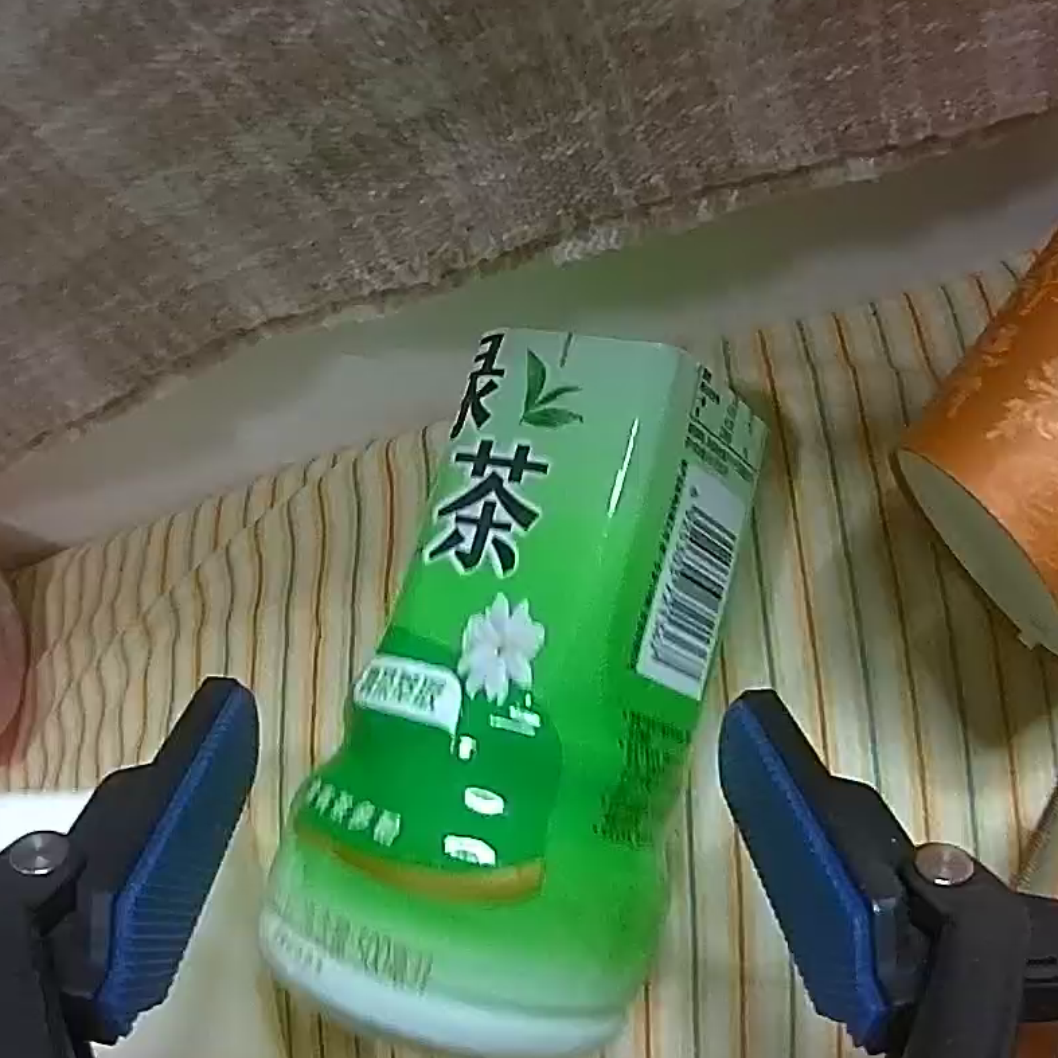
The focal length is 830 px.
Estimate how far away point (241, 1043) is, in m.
0.122
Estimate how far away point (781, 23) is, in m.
0.101
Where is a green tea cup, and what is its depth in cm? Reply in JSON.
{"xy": [539, 616], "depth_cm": 11.1}
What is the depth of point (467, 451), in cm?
12.6
